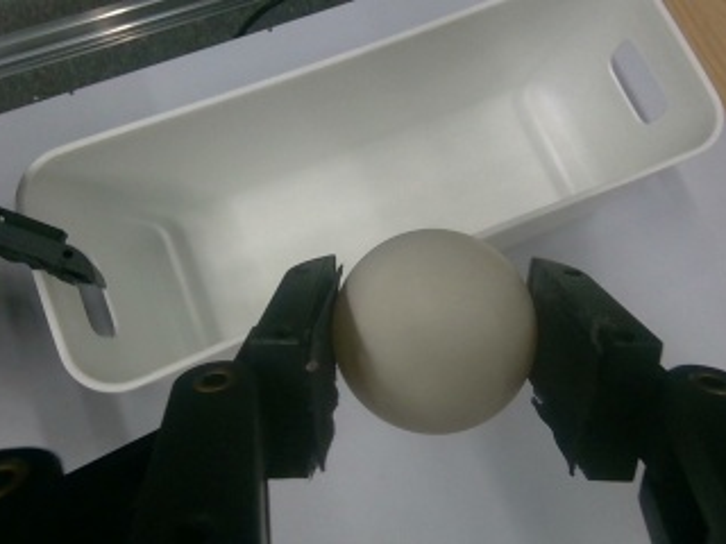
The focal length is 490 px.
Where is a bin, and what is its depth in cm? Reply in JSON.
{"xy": [357, 146], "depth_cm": 28.8}
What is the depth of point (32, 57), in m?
1.20
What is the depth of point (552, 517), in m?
0.26
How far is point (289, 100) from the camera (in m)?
0.22
